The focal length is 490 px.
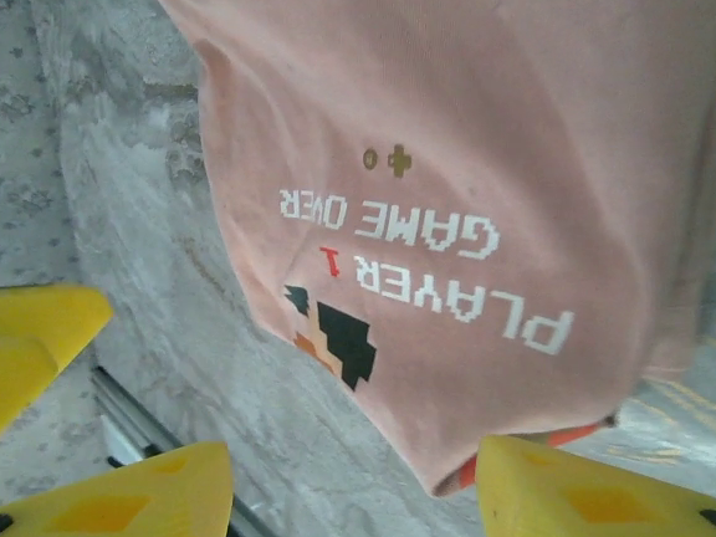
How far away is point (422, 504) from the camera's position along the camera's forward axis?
240mm

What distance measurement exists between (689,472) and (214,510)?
0.478 feet

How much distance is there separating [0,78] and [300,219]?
564mm

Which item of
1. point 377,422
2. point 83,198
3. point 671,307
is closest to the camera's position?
point 671,307

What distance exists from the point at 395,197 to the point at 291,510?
0.888 feet

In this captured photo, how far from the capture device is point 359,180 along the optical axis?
178 millimetres

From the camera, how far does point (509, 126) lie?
0.133 m

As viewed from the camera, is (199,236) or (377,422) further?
(199,236)

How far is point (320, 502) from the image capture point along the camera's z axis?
1.019ft

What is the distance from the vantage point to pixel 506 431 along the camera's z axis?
5.53 inches

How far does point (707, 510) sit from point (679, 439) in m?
0.104

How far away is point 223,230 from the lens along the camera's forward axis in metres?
0.265

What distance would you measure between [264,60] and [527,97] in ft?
0.375

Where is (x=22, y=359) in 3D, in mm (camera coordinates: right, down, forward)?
(-103, 28, 146)

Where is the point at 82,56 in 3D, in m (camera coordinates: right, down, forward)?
(-0.256, -0.197, 0.445)

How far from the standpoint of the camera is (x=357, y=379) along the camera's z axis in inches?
7.35

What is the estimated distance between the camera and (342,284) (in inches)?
7.56

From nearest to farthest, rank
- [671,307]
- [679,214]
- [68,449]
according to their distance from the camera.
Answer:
[679,214], [671,307], [68,449]

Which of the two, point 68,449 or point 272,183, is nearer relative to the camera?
point 272,183

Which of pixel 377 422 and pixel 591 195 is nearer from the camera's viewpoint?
pixel 591 195

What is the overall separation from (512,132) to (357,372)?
10.3 cm

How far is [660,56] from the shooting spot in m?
0.112

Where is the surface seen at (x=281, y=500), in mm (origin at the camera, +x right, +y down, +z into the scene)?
(-56, 169, 349)
